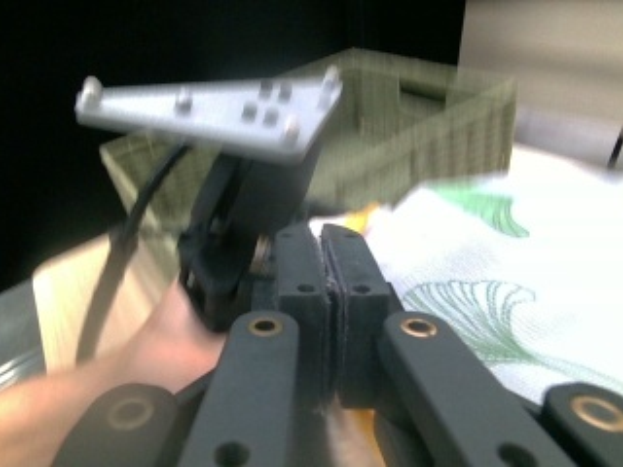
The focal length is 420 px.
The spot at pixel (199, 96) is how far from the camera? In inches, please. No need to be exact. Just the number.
5
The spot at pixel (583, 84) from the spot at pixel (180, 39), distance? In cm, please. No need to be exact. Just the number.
122
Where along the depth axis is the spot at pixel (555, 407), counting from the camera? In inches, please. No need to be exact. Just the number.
2
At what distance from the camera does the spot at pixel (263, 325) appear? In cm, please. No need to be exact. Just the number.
7
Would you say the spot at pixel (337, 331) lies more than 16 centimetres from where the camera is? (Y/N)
N.
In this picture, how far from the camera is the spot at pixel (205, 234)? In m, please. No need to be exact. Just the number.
0.15
